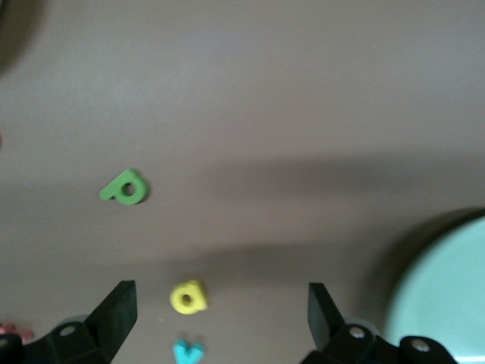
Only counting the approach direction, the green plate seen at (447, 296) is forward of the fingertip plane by 6.4 cm.
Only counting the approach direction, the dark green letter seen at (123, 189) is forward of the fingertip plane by 6.8 cm.
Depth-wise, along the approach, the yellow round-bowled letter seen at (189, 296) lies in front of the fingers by 7.8 cm.
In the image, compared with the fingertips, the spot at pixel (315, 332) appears lower.
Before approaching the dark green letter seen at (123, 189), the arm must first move 8.1 cm left and 4.8 cm up.
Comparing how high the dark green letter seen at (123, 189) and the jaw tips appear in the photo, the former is higher.
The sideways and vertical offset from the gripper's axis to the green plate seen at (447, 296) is 17.5 cm right and 3.9 cm down.
